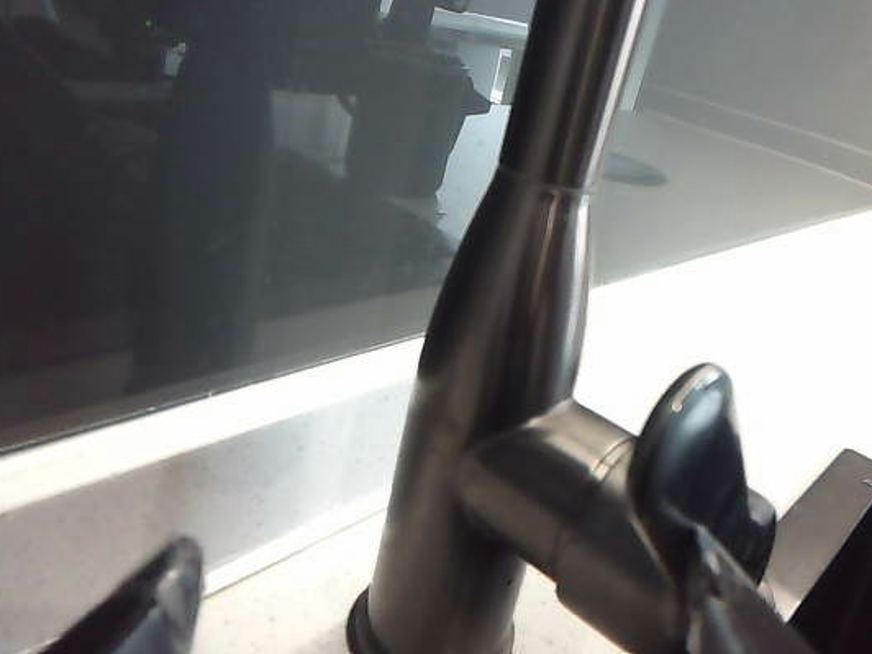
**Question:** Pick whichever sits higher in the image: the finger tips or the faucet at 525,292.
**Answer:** the faucet at 525,292

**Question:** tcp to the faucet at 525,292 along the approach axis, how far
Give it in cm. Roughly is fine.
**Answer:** 8

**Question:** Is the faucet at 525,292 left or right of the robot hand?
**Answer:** right

